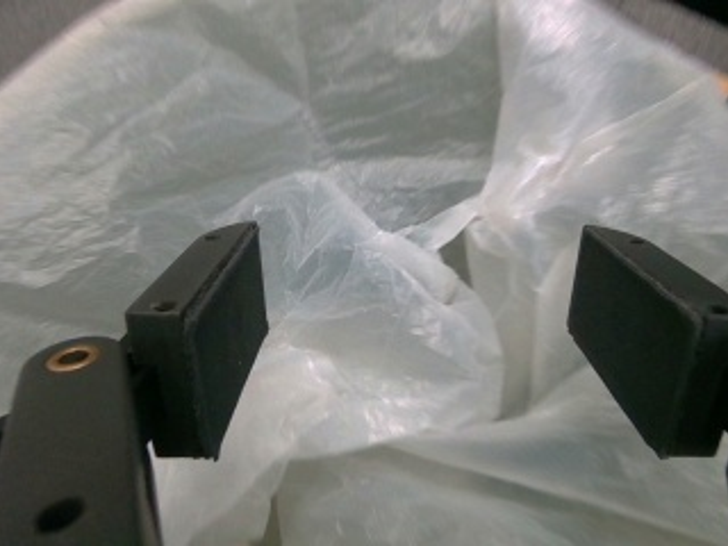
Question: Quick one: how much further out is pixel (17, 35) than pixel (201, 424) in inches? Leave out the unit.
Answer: 46.2

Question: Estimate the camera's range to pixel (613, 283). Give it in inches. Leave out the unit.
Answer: 3.7

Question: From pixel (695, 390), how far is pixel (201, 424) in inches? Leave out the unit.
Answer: 3.0

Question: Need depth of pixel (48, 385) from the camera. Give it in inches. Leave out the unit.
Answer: 2.7

